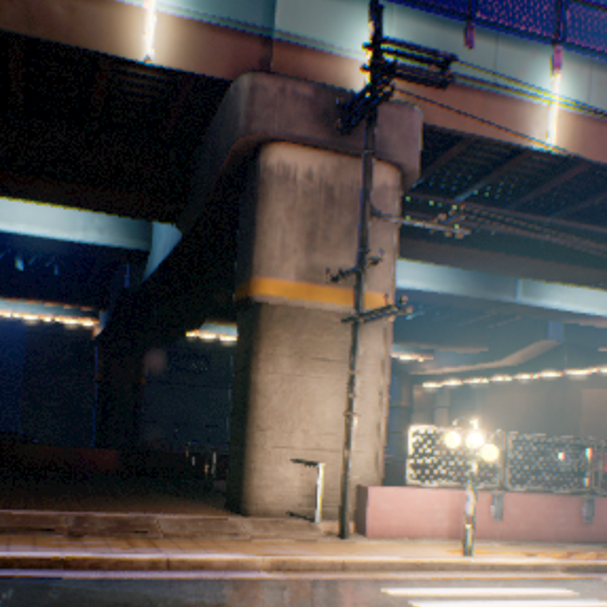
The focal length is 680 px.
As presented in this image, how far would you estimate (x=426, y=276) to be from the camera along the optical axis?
89.9 ft

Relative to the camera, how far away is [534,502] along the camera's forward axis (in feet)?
47.1

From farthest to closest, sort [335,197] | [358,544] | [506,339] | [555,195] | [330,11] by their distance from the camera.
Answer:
[506,339] > [555,195] > [330,11] > [335,197] > [358,544]

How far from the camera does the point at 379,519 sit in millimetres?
12905

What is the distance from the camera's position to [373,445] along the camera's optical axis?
14.8 m

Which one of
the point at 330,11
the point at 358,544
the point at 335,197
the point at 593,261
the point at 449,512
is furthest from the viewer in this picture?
the point at 593,261

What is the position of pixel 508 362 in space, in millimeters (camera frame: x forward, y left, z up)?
(40762, -11583, -3717)

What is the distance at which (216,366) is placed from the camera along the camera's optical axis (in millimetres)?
56717

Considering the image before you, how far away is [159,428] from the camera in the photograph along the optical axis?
53895 millimetres

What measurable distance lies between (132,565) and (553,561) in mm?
7412

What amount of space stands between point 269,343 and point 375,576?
563 centimetres

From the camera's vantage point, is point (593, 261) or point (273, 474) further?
point (593, 261)

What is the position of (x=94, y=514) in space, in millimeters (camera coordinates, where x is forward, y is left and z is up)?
(11266, 3743, -3748)

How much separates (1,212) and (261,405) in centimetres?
1264

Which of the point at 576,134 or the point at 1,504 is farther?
the point at 576,134

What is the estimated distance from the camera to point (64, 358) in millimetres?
51878

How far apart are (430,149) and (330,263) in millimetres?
5925

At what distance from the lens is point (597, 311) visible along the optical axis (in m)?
30.5

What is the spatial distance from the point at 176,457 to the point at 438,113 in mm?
12810

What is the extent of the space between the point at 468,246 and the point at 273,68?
28.2ft

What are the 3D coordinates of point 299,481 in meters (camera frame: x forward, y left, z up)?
(13.96, 0.11, -3.77)

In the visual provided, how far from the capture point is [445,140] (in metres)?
18.6

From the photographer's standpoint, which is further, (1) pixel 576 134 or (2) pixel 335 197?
(1) pixel 576 134
